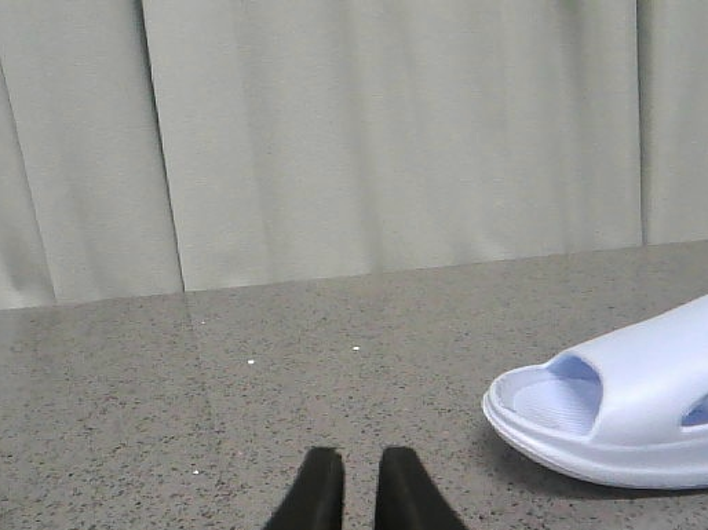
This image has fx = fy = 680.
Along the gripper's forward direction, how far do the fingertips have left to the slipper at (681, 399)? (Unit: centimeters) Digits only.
14.6
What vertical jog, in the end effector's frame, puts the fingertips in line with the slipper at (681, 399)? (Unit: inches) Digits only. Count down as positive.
2.4
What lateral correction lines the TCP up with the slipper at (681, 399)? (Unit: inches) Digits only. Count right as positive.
5.2
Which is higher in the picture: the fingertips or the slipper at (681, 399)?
the slipper at (681, 399)
